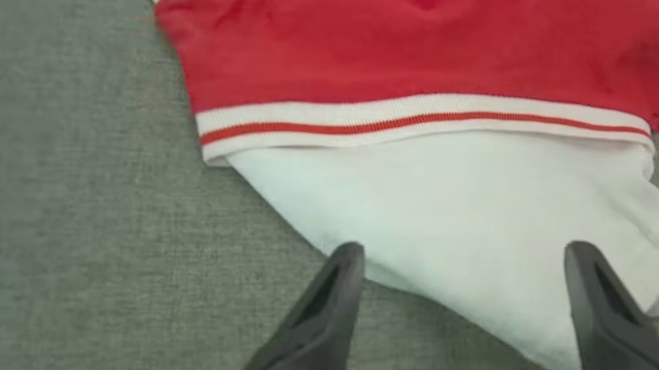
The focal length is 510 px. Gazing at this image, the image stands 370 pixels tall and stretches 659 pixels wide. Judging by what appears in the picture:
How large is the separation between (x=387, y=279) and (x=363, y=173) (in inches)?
1.27

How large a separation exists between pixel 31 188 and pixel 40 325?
0.039 metres

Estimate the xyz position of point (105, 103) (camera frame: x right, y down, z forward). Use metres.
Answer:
(-0.064, -0.023, 0.167)

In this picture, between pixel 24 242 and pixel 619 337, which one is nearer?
pixel 619 337

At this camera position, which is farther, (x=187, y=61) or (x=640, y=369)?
(x=187, y=61)

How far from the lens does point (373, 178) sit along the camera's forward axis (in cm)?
14.9

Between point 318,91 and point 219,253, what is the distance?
59 mm

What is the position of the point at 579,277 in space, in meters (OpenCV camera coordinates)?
(0.045, 0.017, 0.084)

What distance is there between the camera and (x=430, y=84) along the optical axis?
173mm

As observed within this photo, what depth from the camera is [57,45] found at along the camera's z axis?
0.591 feet

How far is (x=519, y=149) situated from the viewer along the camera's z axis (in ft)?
0.530

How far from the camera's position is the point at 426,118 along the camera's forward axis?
166 mm

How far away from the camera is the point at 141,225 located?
14.3 centimetres

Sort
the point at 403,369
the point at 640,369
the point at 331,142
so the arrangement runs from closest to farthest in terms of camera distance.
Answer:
the point at 640,369
the point at 403,369
the point at 331,142

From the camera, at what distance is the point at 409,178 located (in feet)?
0.495

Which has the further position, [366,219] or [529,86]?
[529,86]

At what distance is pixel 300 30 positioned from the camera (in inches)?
7.07

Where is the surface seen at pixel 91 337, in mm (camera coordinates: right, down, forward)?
(-52, 34, 125)

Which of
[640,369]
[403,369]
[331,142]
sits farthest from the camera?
[331,142]

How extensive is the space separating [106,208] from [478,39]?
0.130m

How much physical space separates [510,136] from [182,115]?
103 mm

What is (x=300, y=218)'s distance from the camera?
5.60 inches

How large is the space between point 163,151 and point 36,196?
3.2 cm
